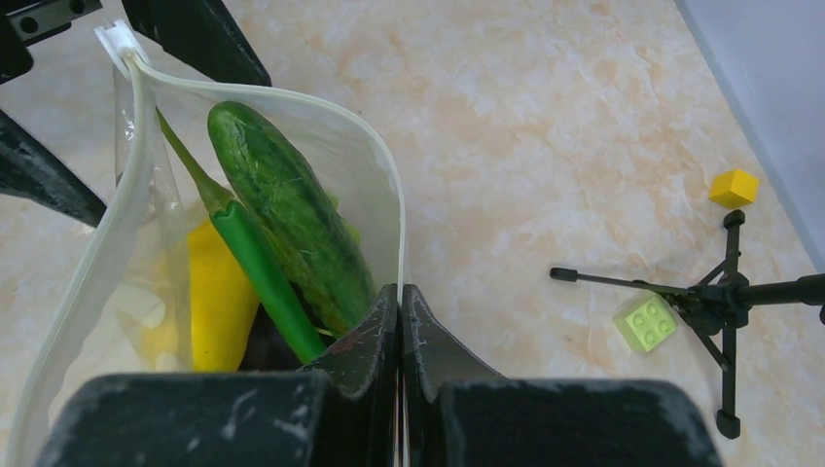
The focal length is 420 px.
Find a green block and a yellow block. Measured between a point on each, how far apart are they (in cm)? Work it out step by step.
Green block: pixel (645, 323), depth ≈ 34.0 cm
Yellow block: pixel (735, 187), depth ≈ 37.9 cm
Difference across the image ≈ 15.5 cm
Depth difference = 37.9 - 34.0 = 3.9 cm
Straight-line distance = √(difference across the image² + depth difference²) = √(15.5² + 3.9²) = 16.0 cm
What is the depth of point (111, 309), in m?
0.124
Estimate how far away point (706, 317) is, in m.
0.306
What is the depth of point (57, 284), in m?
0.309
